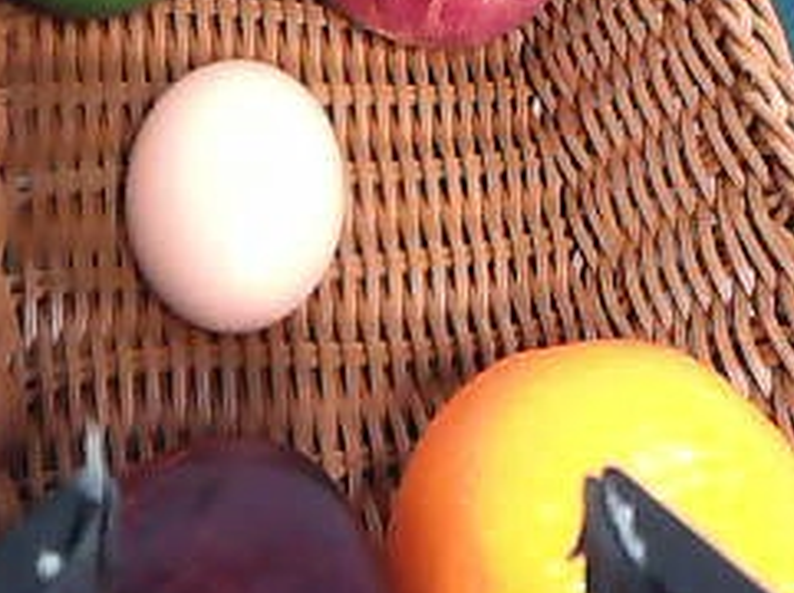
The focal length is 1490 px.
### Reading the objects left to right like words in a sentence, does the orange at (509, 522) come before or after the egg at (232, 199)?
after

### To make the egg at (232, 199) bump the orange at (509, 522) by a sideways shove, should the shove go leftward or rightward, as the camera sees it?
rightward

